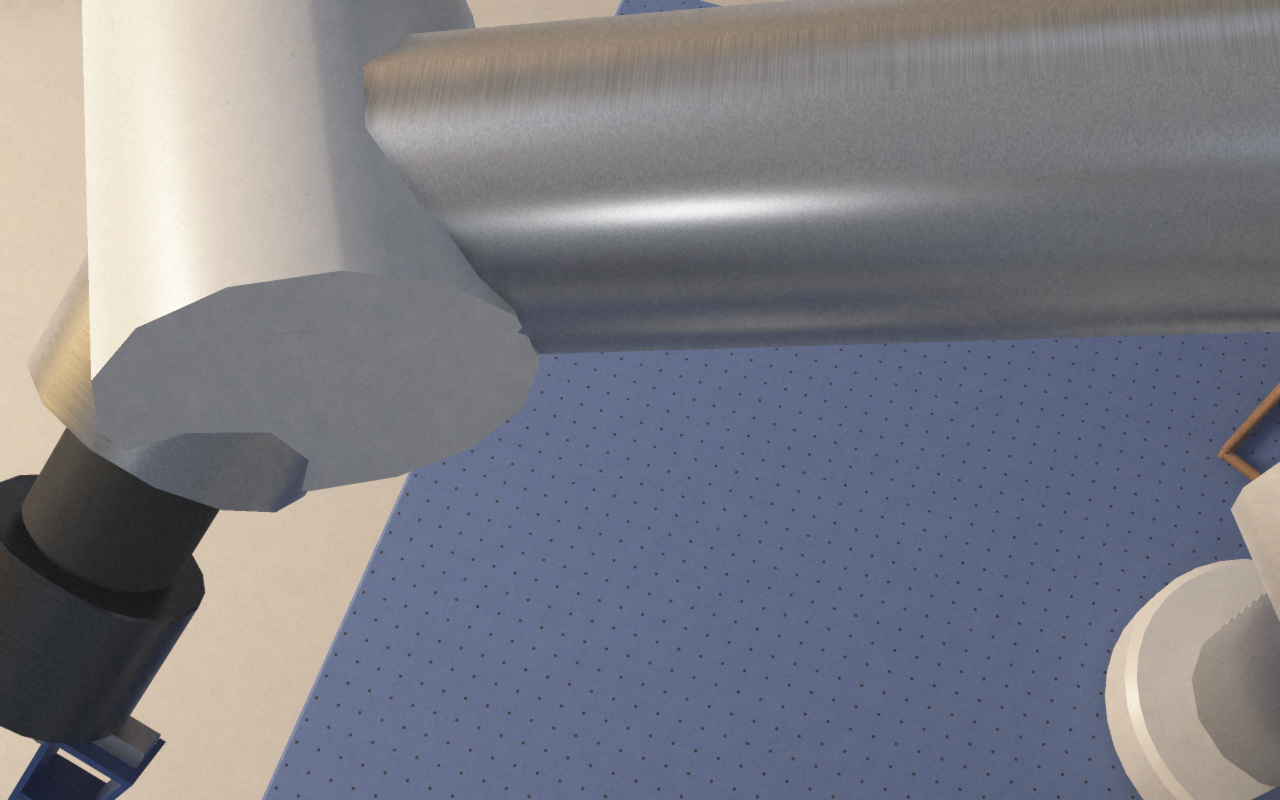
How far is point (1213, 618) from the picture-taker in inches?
24.95

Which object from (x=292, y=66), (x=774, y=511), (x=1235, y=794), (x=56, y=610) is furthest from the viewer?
(x=774, y=511)

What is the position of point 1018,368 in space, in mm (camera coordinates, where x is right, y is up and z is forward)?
(200, 17, 733)

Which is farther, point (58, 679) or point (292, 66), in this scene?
point (58, 679)

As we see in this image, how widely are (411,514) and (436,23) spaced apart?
1.220ft

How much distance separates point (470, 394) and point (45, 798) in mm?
182

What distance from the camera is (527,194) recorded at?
0.994 feet

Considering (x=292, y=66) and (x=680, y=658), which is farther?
(x=680, y=658)

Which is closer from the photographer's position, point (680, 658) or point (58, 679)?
point (58, 679)

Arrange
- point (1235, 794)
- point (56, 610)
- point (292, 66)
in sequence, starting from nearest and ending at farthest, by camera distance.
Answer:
point (292, 66) < point (56, 610) < point (1235, 794)

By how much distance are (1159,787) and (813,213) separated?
0.424 meters

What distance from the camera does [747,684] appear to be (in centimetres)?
64.8

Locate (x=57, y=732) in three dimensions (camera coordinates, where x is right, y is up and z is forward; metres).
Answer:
(-0.159, -0.091, 0.377)

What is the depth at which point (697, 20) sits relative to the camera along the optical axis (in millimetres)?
312

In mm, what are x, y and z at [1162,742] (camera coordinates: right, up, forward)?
(229, -150, 606)

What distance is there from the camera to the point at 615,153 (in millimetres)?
299

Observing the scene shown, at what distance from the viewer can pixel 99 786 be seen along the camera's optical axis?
0.418 m

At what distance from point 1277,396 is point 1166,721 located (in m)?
0.164

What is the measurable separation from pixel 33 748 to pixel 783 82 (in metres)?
1.315

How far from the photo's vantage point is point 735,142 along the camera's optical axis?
29.2 centimetres

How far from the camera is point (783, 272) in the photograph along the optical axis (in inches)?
11.77

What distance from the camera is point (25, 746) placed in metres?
1.371
